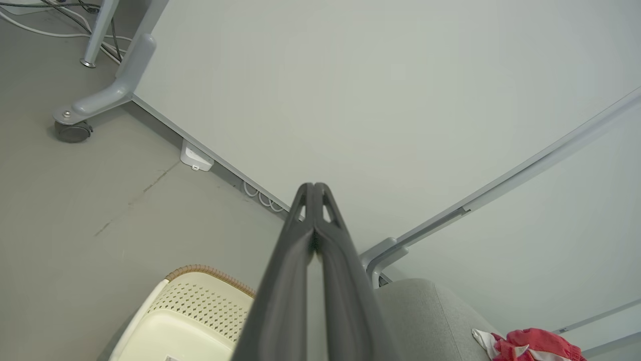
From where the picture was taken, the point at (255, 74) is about 61.6cm away.
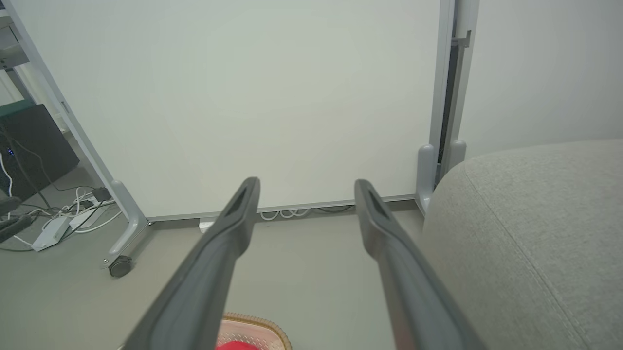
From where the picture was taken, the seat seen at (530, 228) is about 23.6cm away.
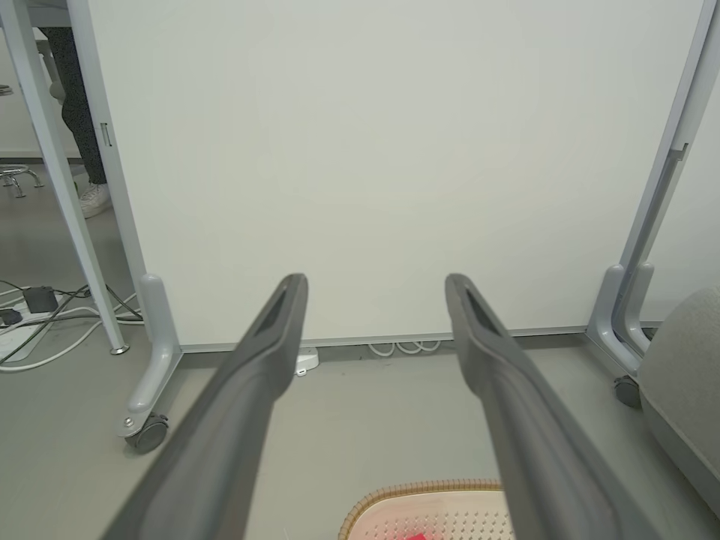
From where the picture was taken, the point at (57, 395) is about 76.7cm away.
